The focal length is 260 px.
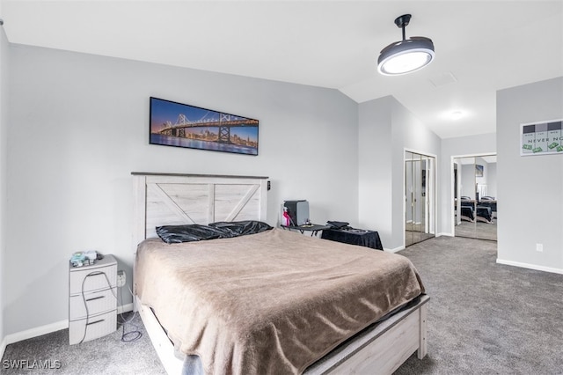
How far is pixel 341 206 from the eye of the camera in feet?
15.7

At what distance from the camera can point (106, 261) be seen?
228 cm

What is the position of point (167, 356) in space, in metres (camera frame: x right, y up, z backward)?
(-0.68, -1.00, -1.55)

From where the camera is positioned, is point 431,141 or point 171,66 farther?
point 431,141

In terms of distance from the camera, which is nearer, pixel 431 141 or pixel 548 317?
pixel 548 317

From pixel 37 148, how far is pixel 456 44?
4.45 metres

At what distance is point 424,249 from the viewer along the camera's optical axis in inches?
201

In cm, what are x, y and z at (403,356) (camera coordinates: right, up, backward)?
(81, -112, -172)

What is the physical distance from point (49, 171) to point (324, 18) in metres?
2.74

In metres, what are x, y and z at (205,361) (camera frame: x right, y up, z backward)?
(-0.32, -0.73, -1.09)

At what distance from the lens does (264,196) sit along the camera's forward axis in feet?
11.5

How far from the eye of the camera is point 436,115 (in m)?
5.40

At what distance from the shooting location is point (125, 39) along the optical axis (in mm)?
2264

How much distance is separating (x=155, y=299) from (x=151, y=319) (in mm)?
297

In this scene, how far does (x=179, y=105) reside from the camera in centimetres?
288

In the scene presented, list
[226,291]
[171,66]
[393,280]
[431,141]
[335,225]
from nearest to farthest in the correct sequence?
[226,291] < [393,280] < [171,66] < [335,225] < [431,141]

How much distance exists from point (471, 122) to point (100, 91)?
6.54 m

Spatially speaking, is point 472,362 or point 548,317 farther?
point 548,317

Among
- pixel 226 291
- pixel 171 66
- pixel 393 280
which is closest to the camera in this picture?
pixel 226 291

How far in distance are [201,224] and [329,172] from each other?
250 cm

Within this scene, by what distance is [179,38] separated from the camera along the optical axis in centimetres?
238

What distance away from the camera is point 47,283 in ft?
7.30

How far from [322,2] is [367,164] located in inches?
132
